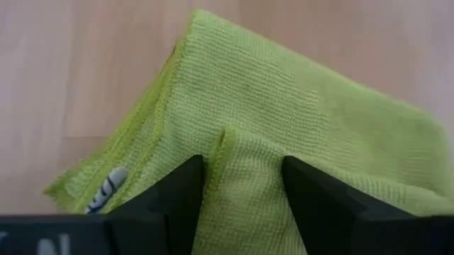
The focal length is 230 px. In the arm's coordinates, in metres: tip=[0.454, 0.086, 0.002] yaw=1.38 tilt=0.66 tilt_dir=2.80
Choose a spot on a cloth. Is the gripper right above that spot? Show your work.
Cloth: pixel (244, 185)
Where the gripper would land: (248, 164)
Offset right in the picture ~ -0.003 m
Offset up in the picture ~ -0.010 m
Picture right, in the arm's axes = (cos(yaw), sin(yaw)) = (cos(1.38), sin(1.38)) = (0.190, 0.982)
Picture up, in the arm's axes = (-sin(yaw), cos(yaw)) = (-0.982, 0.190)
Move = offset right * picture right + offset up * picture up = -0.003 * (0.190, 0.982) + (-0.010) * (-0.982, 0.190) = (0.009, -0.005) m
New position = tip + move = (0.454, 0.086) + (0.009, -0.005) = (0.463, 0.081) m
Length of the move = sqrt(0.009**2 + (-0.005)**2) = 0.010 m
Lined up (within 0.02 m)? 0.010 < 0.02, so yes
